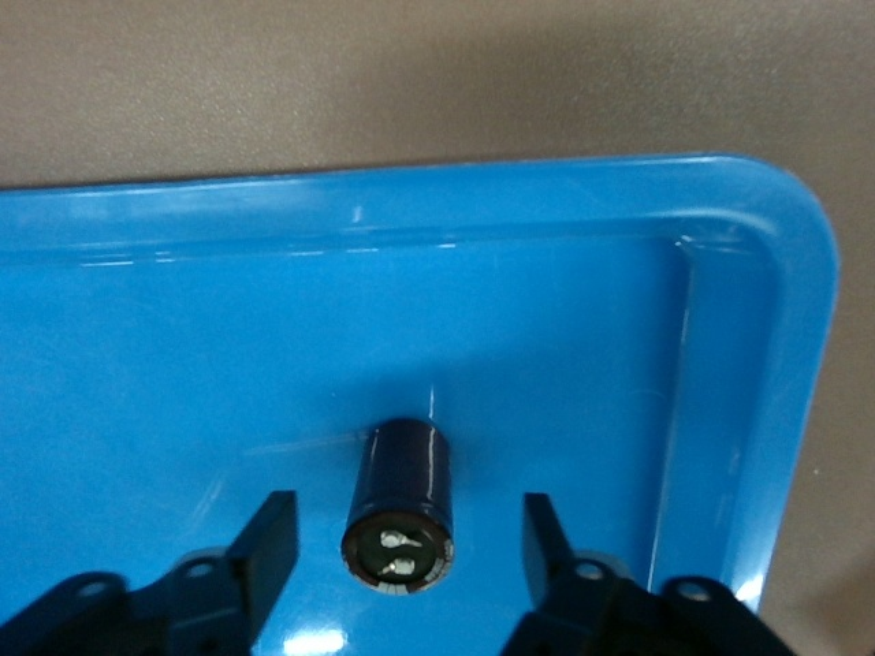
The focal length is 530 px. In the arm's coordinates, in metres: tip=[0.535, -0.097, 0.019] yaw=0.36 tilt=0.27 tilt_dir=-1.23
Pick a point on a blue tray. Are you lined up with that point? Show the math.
Blue tray: pixel (207, 342)
Going straight down, the gripper lands at: (408, 534)
Offset right in the picture: about -0.059 m
Offset up in the picture: about 0.059 m
Picture right, in the arm's axes = (cos(yaw), sin(yaw)) = (cos(0.36), sin(0.36)) = (0.936, 0.352)
Picture up, in the arm's axes = (-sin(yaw), cos(yaw)) = (-0.352, 0.936)
Move = offset right * picture right + offset up * picture up = -0.059 * (0.936, 0.352) + 0.059 * (-0.352, 0.936) = (-0.076, 0.034) m
New position = tip + move = (0.535, -0.097) + (-0.076, 0.034) = (0.459, -0.063) m
Distance to move = sqrt((-0.076)^2 + 0.034^2) = 0.083 m
Lined up (within 0.02 m)? 0.083 >= 0.02, so no
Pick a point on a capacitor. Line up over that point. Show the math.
Capacitor: pixel (399, 506)
Going straight down, the gripper lands at: (408, 534)
Offset right in the picture: about 0.001 m
Offset up in the picture: about 0.028 m
Picture right, in the arm's axes = (cos(yaw), sin(yaw)) = (cos(0.36), sin(0.36)) = (0.936, 0.352)
Picture up, in the arm's axes = (-sin(yaw), cos(yaw)) = (-0.352, 0.936)
Move = offset right * picture right + offset up * picture up = 0.001 * (0.936, 0.352) + 0.028 * (-0.352, 0.936) = (-0.009, 0.027) m
New position = tip + move = (0.535, -0.097) + (-0.009, 0.027) = (0.526, -0.070) m
Distance to move = sqrt((-0.009)^2 + 0.027^2) = 0.028 m
Lined up already (within 0.02 m)? 0.028 >= 0.02, so no
